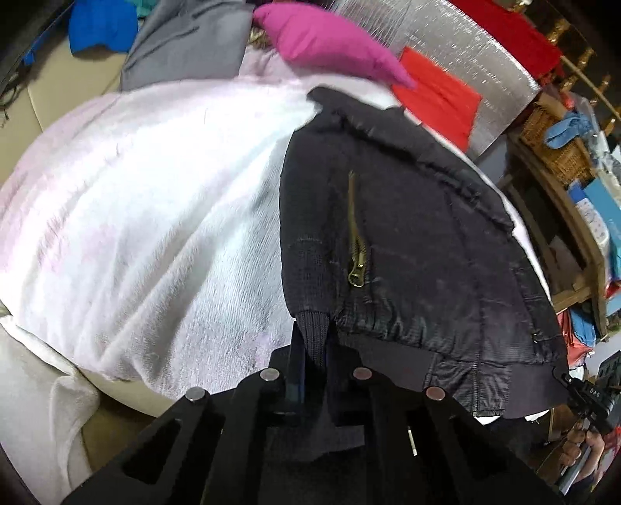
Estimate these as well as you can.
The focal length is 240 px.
**Question:** Need depth of the red cloth at <438, 101> from the camera.
**Answer:** 642 millimetres or so.

**Question:** Estimate the camera's range to the white fleece blanket at <155, 217>.
**Answer:** The white fleece blanket at <155, 217> sits about 158 millimetres away.

**Question:** In this picture, how far from the camera is the black quilted jacket at <419, 248>?
**Answer:** 206 millimetres from the camera.

**Question:** Of the ribbed knit cuff at <310, 322> and the brass pocket zipper at <357, 248>, which has the smaller depth?
**Answer:** That's the ribbed knit cuff.

**Question:** Depth ordering question: the spot at <158, 253> in front of the spot at <301, 325> relative to the camera?
**Answer:** No

**Question:** ok so the spot at <337, 361> and the spot at <344, 154>, which one is further away from the camera in this shot
**Answer:** the spot at <344, 154>

**Question:** I'd like the distance from the camera to the spot at <217, 295>.
**Answer:** The camera is 154 millimetres from the spot at <217, 295>.

**Question:** What's the camera's distance to the spot at <151, 393>?
**Answer:** I'd estimate 108 millimetres.

